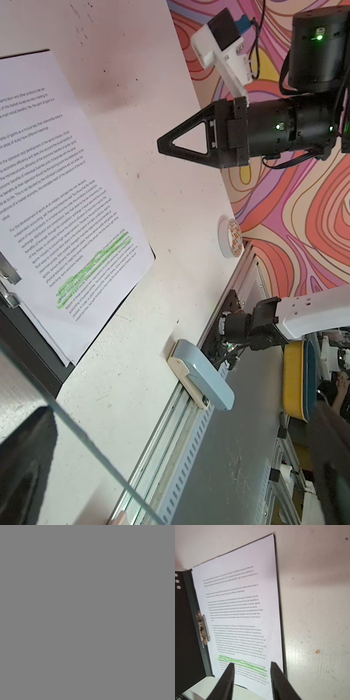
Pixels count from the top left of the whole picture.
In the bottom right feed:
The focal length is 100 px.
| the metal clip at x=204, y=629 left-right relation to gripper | left |
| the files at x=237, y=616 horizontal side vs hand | left |
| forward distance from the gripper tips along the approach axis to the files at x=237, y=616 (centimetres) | 13 |
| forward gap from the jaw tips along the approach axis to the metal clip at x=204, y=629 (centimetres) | 17 |
